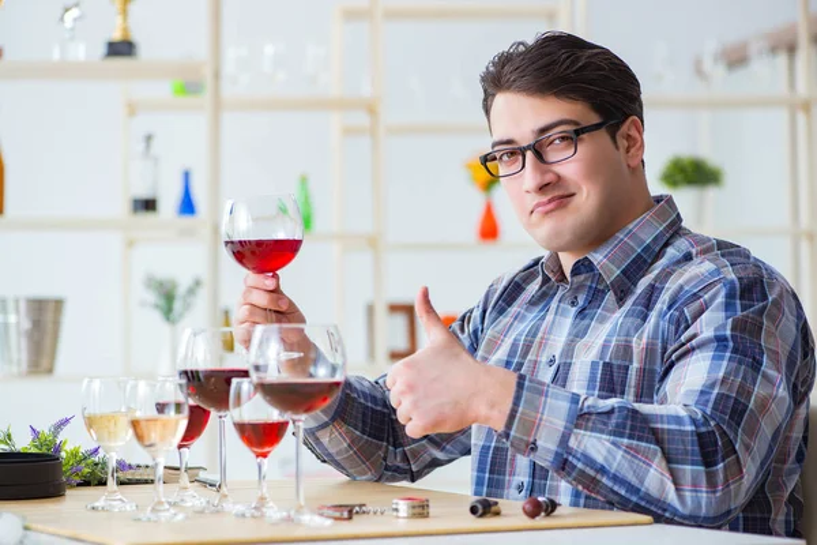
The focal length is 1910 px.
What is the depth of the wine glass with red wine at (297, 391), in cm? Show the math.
Edge pixels: (297, 324), (297, 523)
Real span ≈ 20.4 cm
Span in pixels = 523 - 324 = 199 px
Distance = focal length · real span / span in pixels = 1910 · 20.4 / 199 = 195.8 cm
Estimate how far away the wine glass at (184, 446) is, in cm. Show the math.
Edge pixels: (199, 405), (186, 507)
Real span ≈ 11.9 cm
Span in pixels = √((199 - 186)² + (507 - 405)²) = 103 px
Distance = focal length · real span / span in pixels = 1910 · 11.9 / 103 = 220.7 cm
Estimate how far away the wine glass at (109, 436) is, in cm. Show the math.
Edge pixels: (104, 377), (111, 511)
Real span ≈ 14.8 cm
Span in pixels = √((111 - 104)² + (511 - 377)²) = 134 px
Distance = focal length · real span / span in pixels = 1910 · 14.8 / 134 = 211.0 cm
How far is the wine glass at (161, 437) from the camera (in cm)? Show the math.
Edge pixels: (158, 378), (158, 521)
Real span ≈ 15.3 cm
Span in pixels = 521 - 378 = 143 px
Distance = focal length · real span / span in pixels = 1910 · 15.3 / 143 = 204.4 cm
